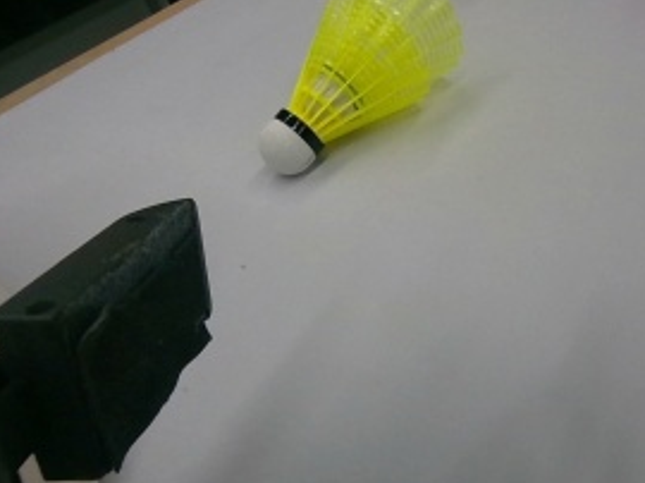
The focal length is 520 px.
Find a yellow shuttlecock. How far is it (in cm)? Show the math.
Pixel: (373, 60)
Edge pixels: (317, 29), (386, 118)
Size in the image = sqrt((386 - 317)**2 + (118 - 29)**2) = 113 px
Actual size ~ 5.2 cm
Depth = focal length * actual size / size in the image = 520 * 5.2 / 113 = 23.9 cm
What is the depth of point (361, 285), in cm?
19.2
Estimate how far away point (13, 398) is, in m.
0.064
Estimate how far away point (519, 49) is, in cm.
29.9
